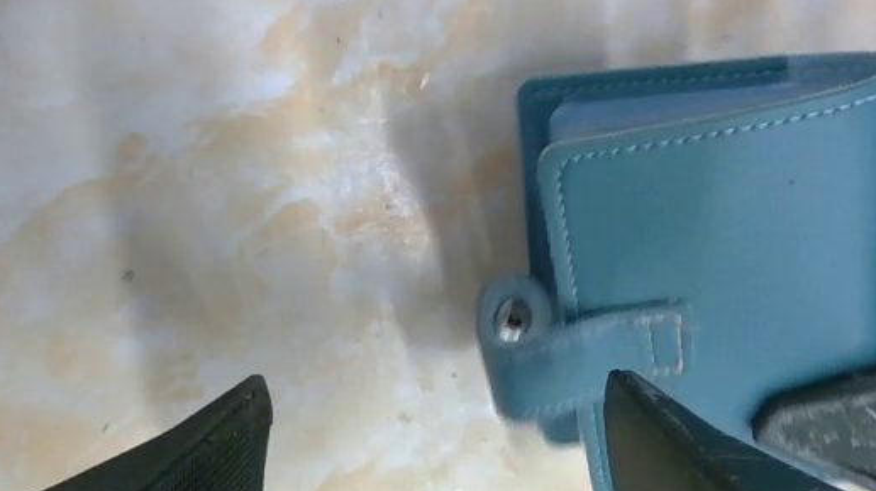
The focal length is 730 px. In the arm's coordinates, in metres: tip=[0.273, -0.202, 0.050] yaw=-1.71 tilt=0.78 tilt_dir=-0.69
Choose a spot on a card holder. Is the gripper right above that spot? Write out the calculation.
Card holder: at (712, 168)
Spot straight below the gripper: (374, 342)
Error right in the image ~ 0.051 m
Error up in the image ~ 0.045 m
Image right, in the arm's axes = (cos(yaw), sin(yaw)) = (cos(-1.71), sin(-1.71)) = (-0.139, -0.990)
Image up, in the arm's axes = (-sin(yaw), cos(yaw)) = (0.990, -0.139)
Move = error right * image right + error up * image up = 0.051 * (-0.139, -0.990) + 0.045 * (0.990, -0.139) = (0.037, -0.057) m
Target = tip + move = (0.273, -0.202) + (0.037, -0.057) = (0.310, -0.259) m
Distance to move = sqrt(0.037**2 + (-0.057)**2) = 0.068 m
Lined up (within 0.02 m)? 0.068 >= 0.02, so no
